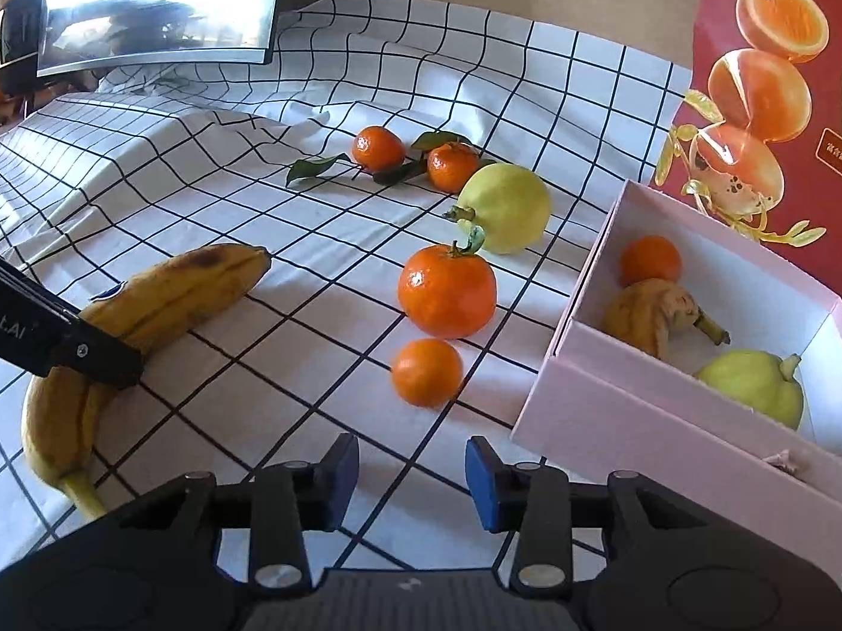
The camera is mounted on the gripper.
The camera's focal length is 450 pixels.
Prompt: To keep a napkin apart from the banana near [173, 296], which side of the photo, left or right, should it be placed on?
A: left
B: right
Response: B

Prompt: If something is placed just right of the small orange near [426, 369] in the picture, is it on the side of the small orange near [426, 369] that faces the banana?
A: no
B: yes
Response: A

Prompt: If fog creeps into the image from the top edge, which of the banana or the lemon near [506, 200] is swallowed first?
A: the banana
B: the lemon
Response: B

